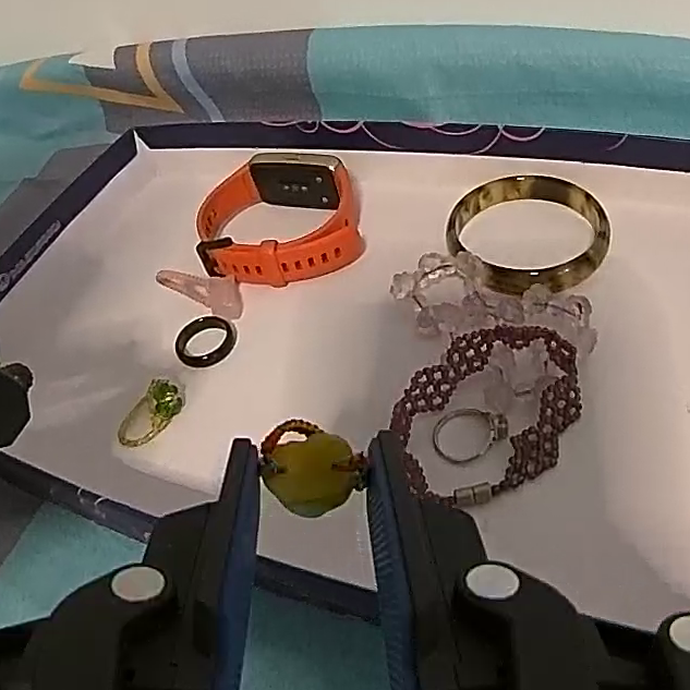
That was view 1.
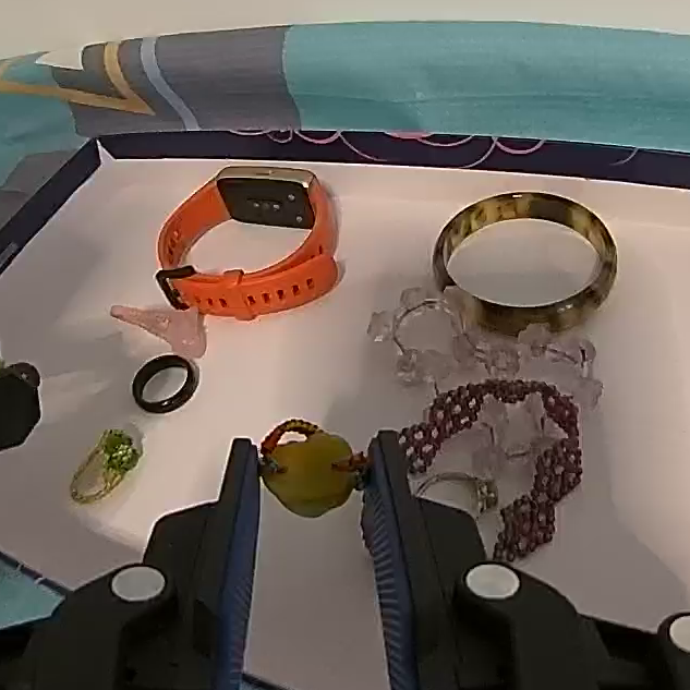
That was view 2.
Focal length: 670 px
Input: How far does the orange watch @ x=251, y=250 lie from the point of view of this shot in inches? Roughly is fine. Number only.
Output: 10
